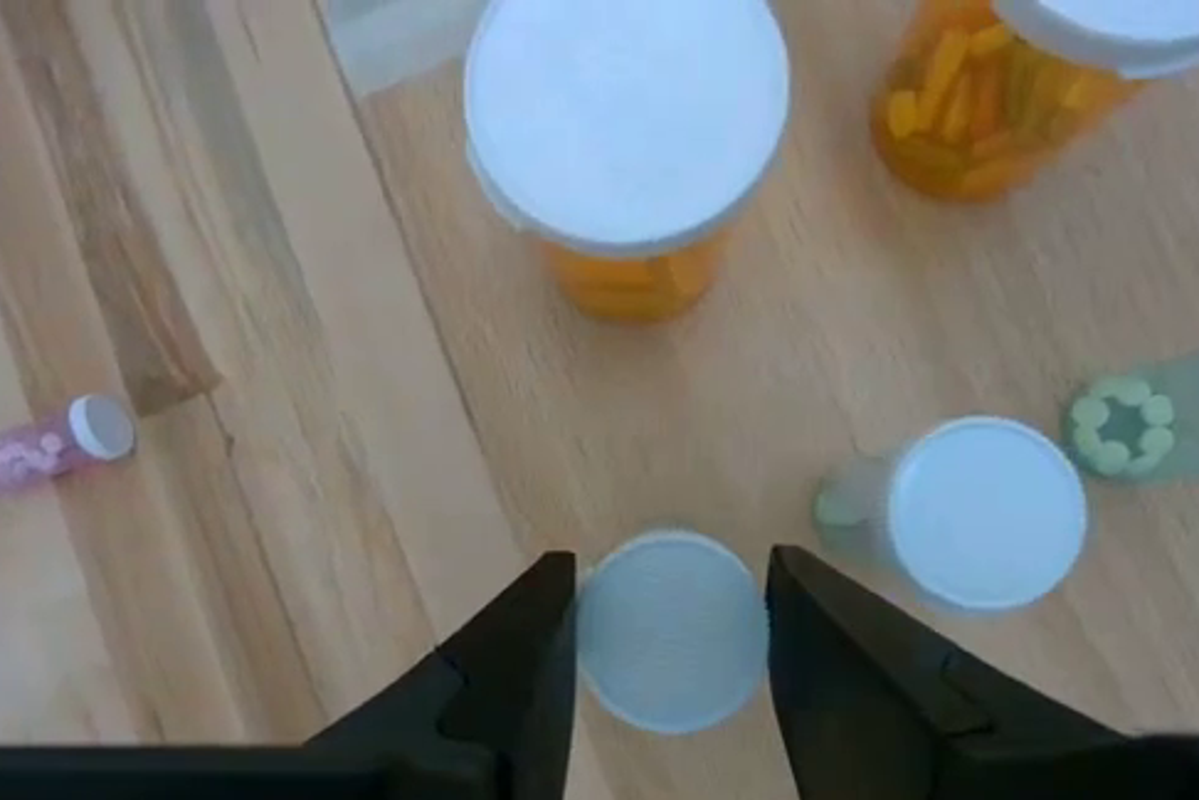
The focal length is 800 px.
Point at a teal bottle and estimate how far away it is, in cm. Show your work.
Position in the image: (667, 628)
Opposite edges: (673, 529), (673, 734)
Span in pixels = 734 - 529 = 205 px
True span ≈ 2.7 cm
Distance from the camera = focal length * true span / span in pixels = 800 * 2.7 / 205 = 10.5 cm
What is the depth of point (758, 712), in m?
0.164
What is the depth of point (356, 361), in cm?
32.7
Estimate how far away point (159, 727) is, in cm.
32.4
